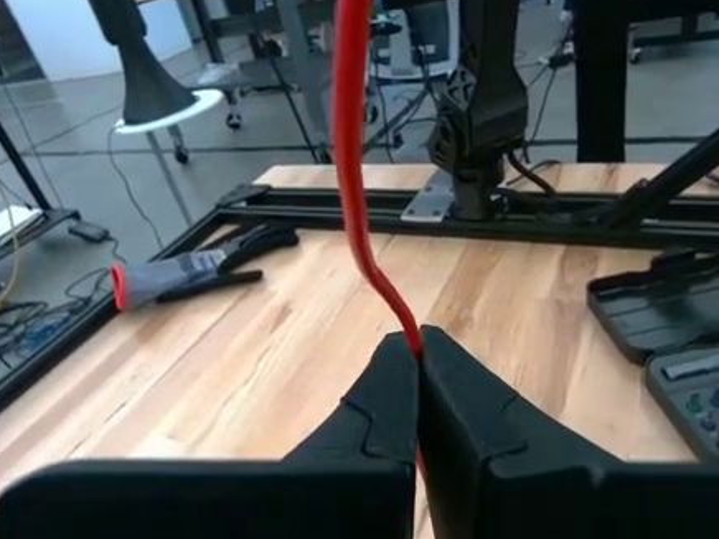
[INFO] distance from camera to the surface at (x=426, y=289): 530 mm
[INFO] camera range to the surface at (x=342, y=388): 447 mm
[INFO] depth at the surface at (x=205, y=71): 3448 mm
[INFO] distance camera to the surface at (x=164, y=205): 2965 mm
[INFO] the surface at (x=604, y=109) distance from the surface at (x=342, y=388): 702 mm
